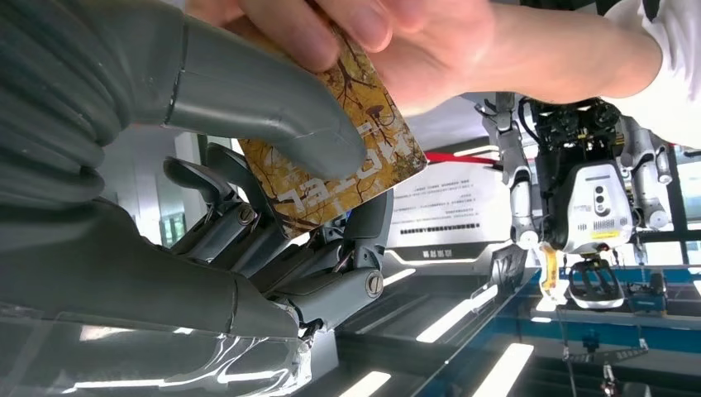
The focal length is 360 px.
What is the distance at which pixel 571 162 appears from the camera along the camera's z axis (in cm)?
161.0

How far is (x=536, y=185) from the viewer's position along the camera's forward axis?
1.665 m

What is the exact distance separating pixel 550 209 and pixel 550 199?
46mm

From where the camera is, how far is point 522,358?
10.242ft

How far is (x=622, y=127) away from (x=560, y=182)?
0.419 metres

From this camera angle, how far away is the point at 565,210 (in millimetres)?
1563

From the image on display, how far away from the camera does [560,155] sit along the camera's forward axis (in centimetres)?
163.6

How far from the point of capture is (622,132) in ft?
5.453

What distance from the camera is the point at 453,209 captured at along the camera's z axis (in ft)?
22.386

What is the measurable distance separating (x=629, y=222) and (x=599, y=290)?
0.337 meters

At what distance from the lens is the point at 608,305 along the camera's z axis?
5.041 ft

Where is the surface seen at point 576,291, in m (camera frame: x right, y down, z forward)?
(1.061, 0.411, 1.647)

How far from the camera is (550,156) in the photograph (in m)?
1.657

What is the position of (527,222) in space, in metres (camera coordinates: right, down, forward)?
(0.813, 0.085, 1.614)

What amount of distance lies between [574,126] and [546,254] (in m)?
0.600

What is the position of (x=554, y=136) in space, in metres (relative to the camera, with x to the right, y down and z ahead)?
(0.946, -0.311, 1.631)
